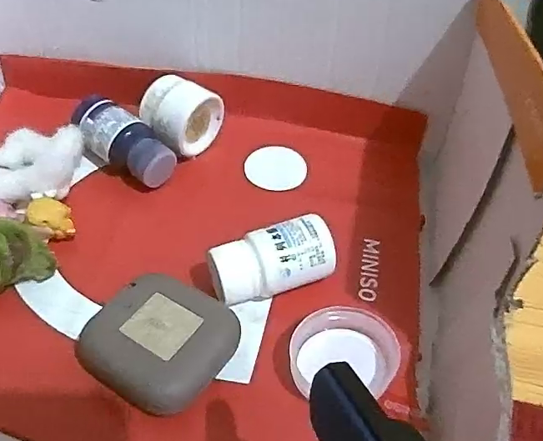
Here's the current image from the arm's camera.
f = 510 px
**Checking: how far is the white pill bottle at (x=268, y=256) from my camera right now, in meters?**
0.191 m.

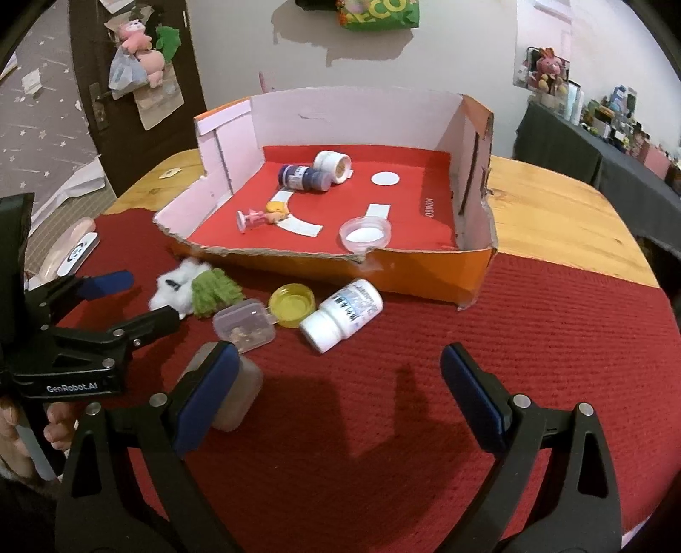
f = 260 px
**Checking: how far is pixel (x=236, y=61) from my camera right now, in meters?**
0.998 m.

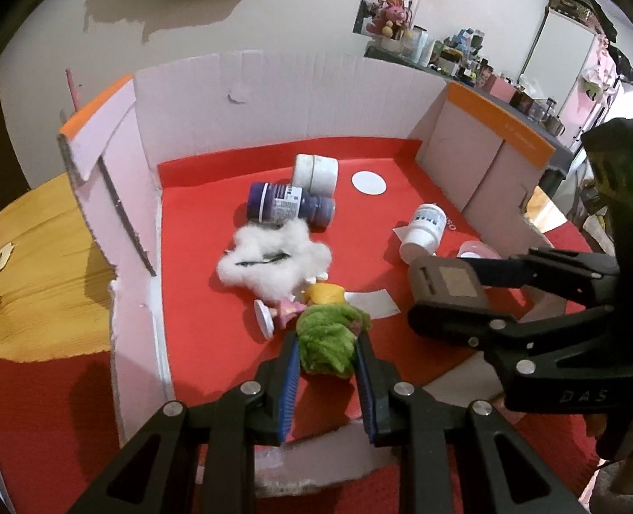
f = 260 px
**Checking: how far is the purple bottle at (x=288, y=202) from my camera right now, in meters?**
0.165 m.

